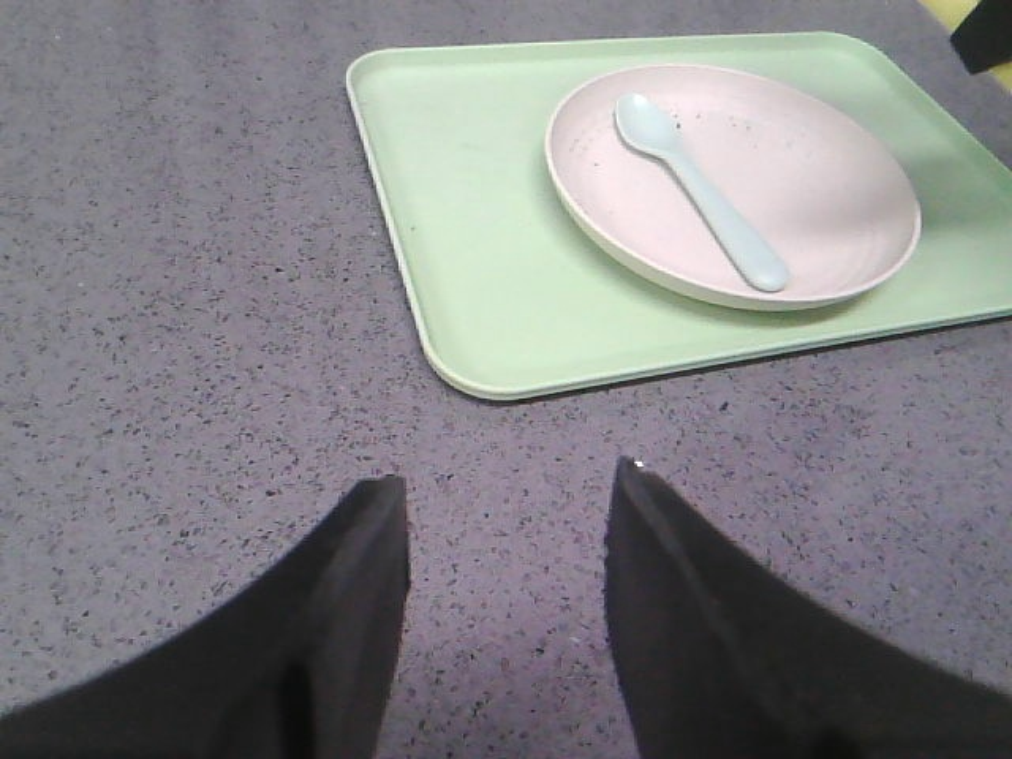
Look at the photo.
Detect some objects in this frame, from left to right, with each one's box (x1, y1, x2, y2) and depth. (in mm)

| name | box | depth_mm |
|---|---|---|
| light green tray | [346, 33, 1012, 400] | 367 |
| pink plate | [546, 65, 920, 310] | 439 |
| light blue spoon | [615, 93, 789, 293] | 454 |

